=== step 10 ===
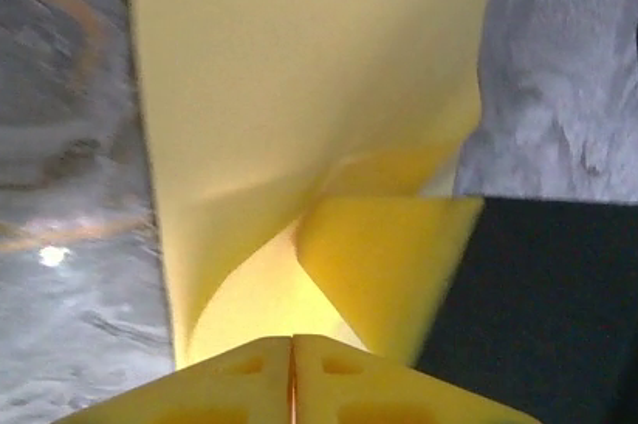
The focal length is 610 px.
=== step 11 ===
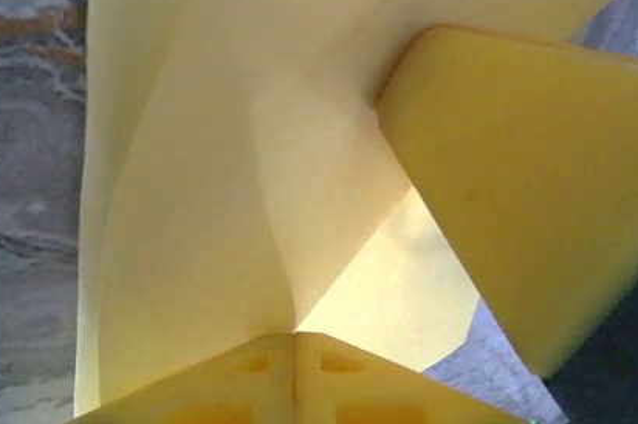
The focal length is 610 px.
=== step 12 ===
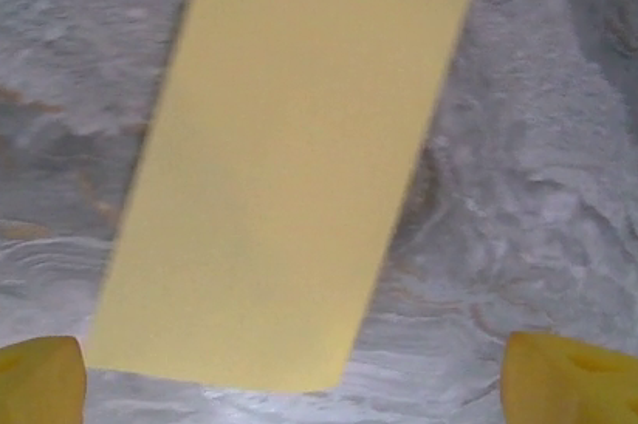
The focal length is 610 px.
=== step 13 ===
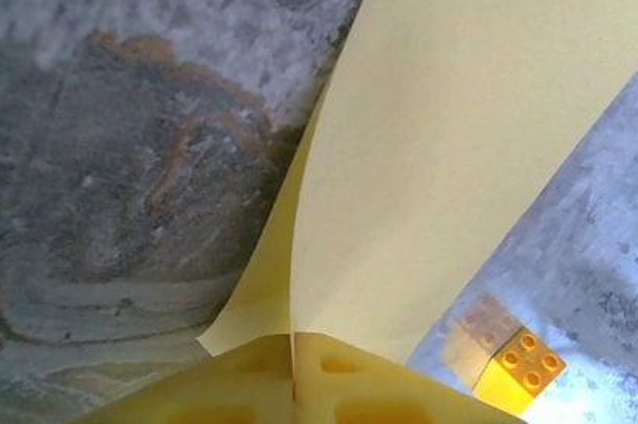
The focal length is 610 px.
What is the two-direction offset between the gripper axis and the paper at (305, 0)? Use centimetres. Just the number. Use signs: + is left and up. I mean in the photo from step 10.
-0.3, 4.6
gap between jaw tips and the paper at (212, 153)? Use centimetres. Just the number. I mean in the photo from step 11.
4.2
